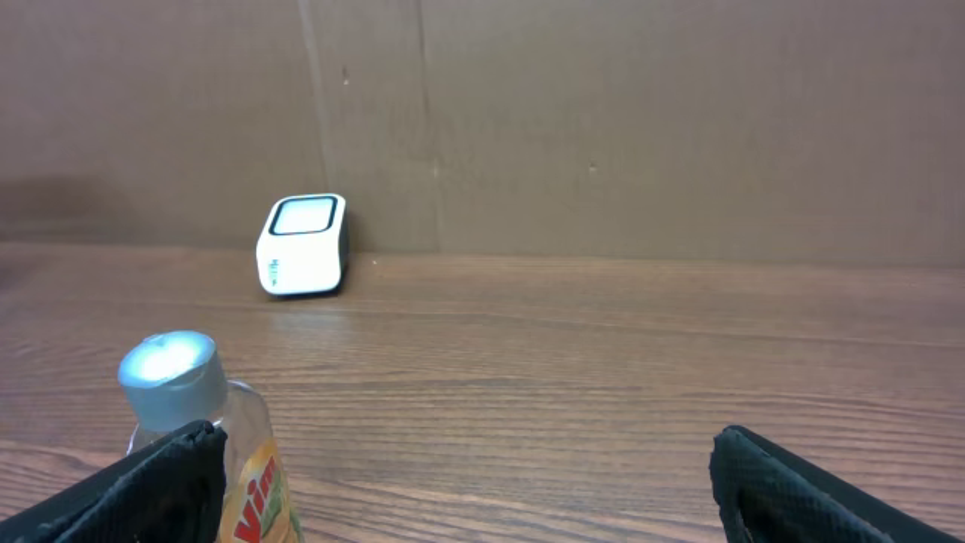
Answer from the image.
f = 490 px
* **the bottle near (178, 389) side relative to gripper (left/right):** Left.
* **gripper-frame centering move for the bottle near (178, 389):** 10.4 centimetres left, 3.7 centimetres down.
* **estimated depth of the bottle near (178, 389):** 16.9 centimetres.
